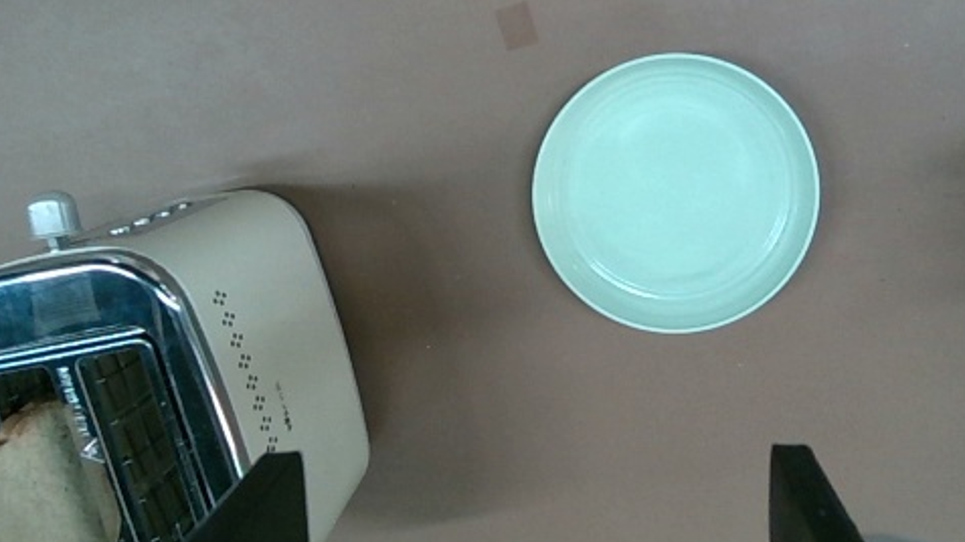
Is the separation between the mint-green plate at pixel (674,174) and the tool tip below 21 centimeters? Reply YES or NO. NO.
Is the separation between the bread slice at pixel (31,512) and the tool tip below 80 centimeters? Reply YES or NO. YES.
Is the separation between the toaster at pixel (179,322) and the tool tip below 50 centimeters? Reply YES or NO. YES.
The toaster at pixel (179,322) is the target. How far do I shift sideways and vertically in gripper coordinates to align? 20.8 centimeters left / 4.0 centimeters down.
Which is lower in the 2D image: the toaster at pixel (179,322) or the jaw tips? The jaw tips.
